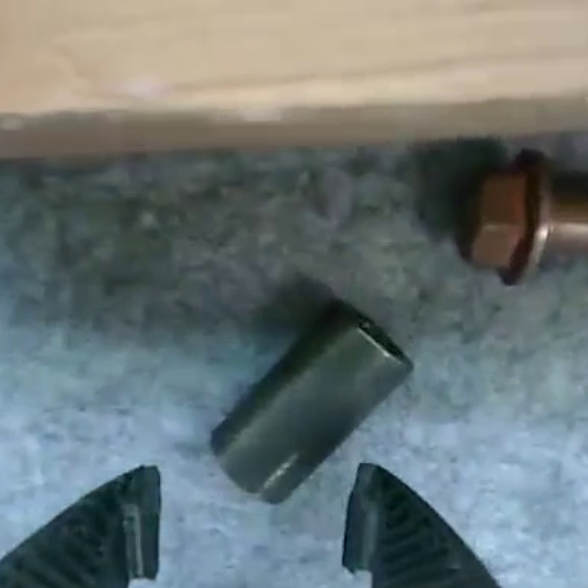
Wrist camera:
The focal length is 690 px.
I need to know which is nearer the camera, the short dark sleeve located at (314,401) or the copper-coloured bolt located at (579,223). the copper-coloured bolt
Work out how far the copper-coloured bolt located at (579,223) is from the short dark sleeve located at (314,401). around 0.059 metres
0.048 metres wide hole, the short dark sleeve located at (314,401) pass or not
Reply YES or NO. YES
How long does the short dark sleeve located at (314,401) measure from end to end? around 0.046 metres
